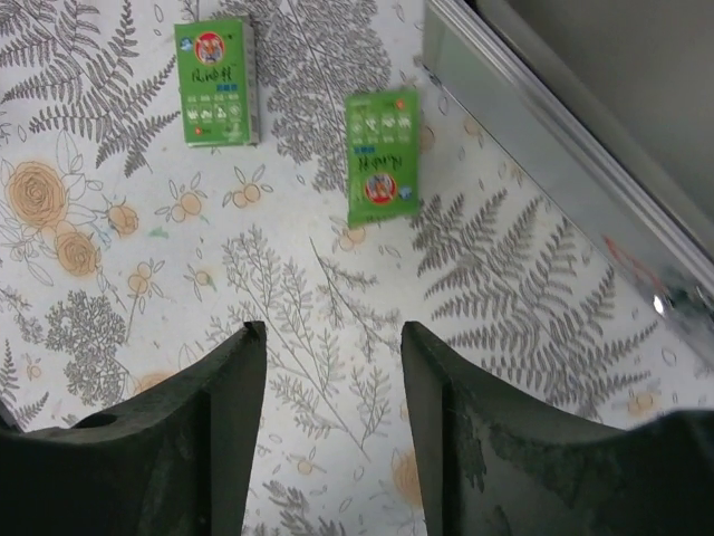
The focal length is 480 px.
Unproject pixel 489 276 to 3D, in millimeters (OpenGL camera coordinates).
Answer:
(69, -4, -258)

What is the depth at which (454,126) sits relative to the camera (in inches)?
9.59

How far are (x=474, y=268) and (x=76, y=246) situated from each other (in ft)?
0.766

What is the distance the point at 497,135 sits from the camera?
224mm

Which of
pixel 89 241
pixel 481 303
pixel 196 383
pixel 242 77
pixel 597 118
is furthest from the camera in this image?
pixel 89 241

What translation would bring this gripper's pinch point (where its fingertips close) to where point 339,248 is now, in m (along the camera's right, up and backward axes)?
(-0.002, 0.031, -0.115)

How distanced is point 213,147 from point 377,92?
0.305 feet

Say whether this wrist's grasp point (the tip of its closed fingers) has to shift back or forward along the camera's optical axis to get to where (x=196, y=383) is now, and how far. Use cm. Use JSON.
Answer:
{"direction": "back", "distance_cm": 5.6}

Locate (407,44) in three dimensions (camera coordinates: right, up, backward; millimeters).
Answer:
(25, 110, -238)

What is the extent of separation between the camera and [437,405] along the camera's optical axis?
0.096 m

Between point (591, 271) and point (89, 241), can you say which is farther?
point (89, 241)

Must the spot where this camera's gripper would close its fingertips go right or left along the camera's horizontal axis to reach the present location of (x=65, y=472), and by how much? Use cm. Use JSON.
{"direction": "left", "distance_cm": 2.1}

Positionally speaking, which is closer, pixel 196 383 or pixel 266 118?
pixel 196 383

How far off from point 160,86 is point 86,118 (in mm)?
49

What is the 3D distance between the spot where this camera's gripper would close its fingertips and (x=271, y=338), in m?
0.140

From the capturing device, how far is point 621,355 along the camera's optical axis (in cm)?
25.8

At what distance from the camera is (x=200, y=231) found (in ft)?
0.891

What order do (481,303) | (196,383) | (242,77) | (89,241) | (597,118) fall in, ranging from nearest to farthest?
(196,383) → (597,118) → (242,77) → (481,303) → (89,241)

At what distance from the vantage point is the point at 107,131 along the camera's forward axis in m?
0.265

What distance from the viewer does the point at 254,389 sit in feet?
0.408

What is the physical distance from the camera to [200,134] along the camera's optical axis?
0.243 meters

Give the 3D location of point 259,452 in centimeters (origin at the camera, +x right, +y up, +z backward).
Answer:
(-6.1, -11.6, -29.8)

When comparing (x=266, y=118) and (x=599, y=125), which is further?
(x=266, y=118)

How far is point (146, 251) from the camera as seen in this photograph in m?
0.279

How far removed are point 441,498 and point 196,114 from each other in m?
0.215

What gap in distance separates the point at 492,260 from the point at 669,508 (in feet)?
0.742
